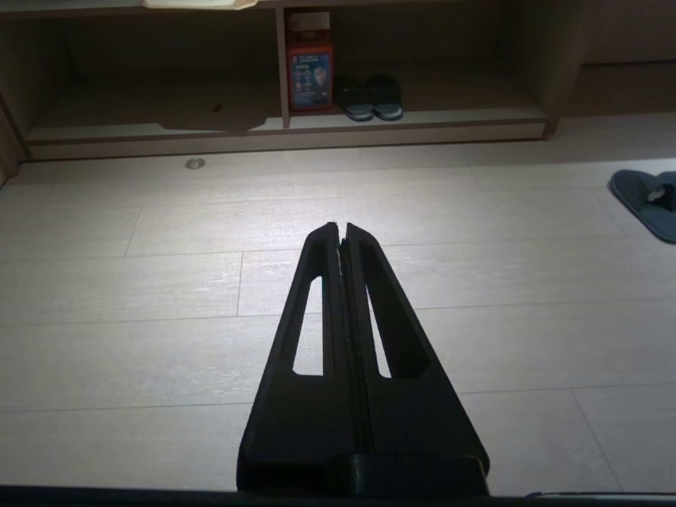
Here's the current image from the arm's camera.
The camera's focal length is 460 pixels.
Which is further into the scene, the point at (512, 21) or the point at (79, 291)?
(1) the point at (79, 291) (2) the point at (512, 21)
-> (2)
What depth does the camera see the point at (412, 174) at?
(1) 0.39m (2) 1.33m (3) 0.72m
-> (2)
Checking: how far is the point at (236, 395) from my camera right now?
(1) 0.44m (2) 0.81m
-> (2)
